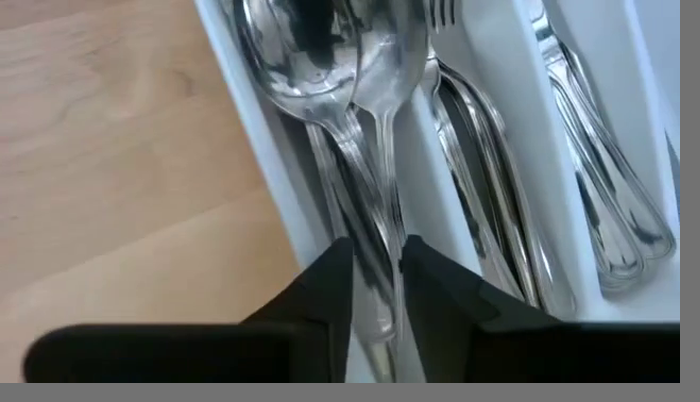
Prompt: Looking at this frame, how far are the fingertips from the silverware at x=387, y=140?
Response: 4.8 centimetres

